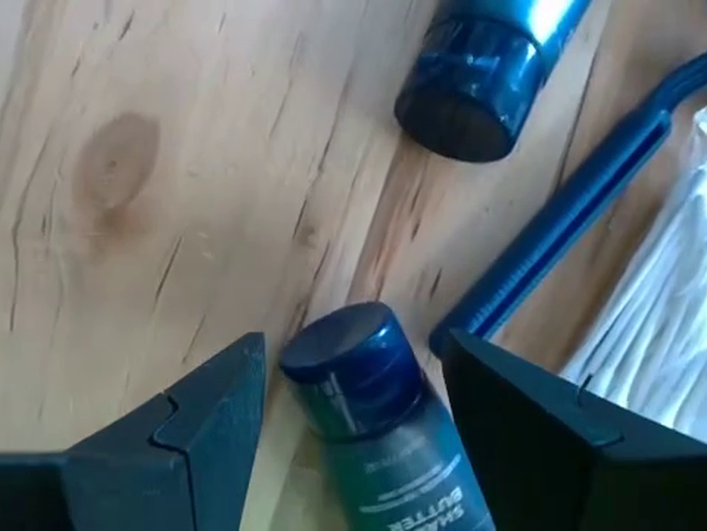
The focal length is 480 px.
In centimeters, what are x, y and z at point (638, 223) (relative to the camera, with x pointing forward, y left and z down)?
(14.0, -8.0, -1.2)

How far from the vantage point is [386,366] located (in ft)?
0.342

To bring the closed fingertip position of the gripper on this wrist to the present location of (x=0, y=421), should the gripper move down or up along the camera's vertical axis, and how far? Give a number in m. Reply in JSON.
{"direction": "down", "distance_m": 0.022}

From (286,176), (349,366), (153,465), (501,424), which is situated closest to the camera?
(153,465)

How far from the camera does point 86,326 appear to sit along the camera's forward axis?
118 millimetres

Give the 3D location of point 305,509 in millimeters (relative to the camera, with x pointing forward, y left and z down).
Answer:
(129, 13, 67)

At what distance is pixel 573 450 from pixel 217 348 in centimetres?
8.8

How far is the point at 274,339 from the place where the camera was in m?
0.125

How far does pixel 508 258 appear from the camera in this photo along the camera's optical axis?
13.0 centimetres

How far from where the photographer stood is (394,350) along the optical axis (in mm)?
106

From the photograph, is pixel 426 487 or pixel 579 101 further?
pixel 579 101

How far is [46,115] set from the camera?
0.113 m

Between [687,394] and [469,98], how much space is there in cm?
9.2

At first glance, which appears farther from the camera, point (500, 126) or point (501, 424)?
point (500, 126)

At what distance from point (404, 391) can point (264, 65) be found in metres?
0.087

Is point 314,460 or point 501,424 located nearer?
point 501,424

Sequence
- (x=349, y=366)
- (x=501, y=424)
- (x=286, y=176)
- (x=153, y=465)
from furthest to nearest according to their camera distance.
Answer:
(x=286, y=176) > (x=349, y=366) > (x=501, y=424) > (x=153, y=465)

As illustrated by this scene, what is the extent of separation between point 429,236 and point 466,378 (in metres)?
0.047

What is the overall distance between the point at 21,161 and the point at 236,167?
0.177ft

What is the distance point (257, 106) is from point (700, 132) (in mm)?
119

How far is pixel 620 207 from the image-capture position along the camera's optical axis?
13.9 cm

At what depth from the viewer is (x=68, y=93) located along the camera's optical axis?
113 mm

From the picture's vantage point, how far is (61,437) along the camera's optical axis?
0.387 feet

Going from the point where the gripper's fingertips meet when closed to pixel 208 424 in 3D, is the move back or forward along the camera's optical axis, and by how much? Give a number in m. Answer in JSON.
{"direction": "back", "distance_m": 0.046}

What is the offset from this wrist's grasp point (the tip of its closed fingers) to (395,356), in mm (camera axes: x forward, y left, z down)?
(-4, -7, 2)

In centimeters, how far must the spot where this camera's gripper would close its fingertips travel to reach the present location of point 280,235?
3.7

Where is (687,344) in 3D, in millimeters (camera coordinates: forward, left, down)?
(124, -83, 20)
